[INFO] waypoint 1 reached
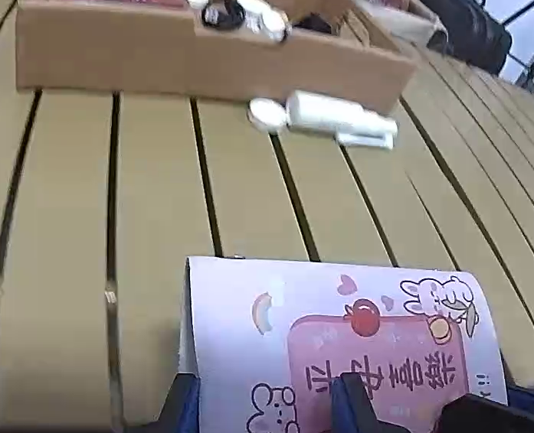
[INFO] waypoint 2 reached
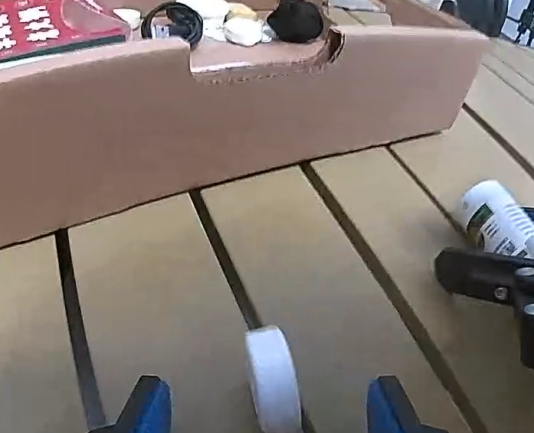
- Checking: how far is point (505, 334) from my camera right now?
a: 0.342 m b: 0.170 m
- b: 0.170 m
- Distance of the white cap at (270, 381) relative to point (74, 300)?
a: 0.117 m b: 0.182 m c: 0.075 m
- c: 0.075 m
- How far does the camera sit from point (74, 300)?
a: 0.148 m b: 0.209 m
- a: 0.148 m
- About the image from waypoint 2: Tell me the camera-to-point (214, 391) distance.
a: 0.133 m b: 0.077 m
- a: 0.133 m
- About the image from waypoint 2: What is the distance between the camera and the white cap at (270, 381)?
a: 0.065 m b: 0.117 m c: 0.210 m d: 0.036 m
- b: 0.117 m
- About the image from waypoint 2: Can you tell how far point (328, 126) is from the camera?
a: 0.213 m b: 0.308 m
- a: 0.213 m
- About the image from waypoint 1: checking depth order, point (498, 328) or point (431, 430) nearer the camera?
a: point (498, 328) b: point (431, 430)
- b: point (431, 430)
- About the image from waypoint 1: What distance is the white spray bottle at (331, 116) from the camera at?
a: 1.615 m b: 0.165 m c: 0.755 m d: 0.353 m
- d: 0.353 m
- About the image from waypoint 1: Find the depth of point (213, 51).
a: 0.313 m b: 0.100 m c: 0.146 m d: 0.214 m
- a: 0.313 m
